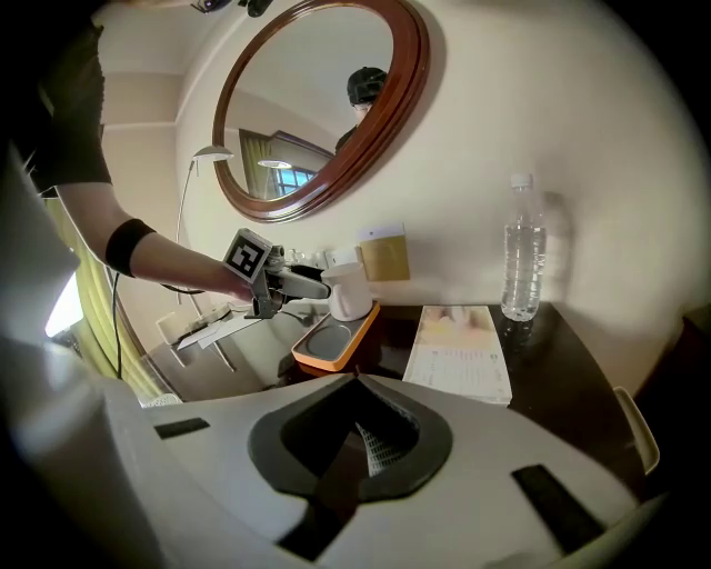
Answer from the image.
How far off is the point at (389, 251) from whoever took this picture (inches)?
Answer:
13.4 inches
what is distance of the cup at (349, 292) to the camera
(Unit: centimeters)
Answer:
28.4 centimeters
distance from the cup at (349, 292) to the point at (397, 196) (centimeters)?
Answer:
20.4 centimeters
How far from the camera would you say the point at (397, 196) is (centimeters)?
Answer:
29.1 centimeters
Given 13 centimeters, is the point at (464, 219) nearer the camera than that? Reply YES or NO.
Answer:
NO
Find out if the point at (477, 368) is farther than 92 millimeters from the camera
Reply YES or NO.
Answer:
YES
